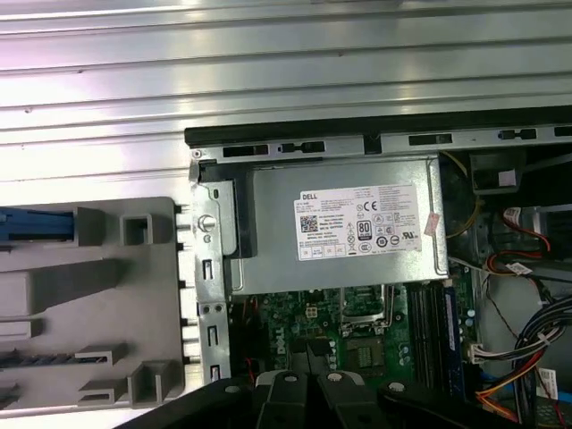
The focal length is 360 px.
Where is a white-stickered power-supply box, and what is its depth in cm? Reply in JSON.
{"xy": [340, 223], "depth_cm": 22.0}
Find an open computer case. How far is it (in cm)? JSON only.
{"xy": [357, 140], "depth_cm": 21.3}
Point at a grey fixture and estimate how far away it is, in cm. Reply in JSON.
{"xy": [97, 305], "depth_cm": 36.2}
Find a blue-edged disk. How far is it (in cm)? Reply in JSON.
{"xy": [35, 223], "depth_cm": 27.9}
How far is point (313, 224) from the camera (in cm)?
22.0
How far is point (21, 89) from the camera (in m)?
0.378
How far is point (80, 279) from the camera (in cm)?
29.5
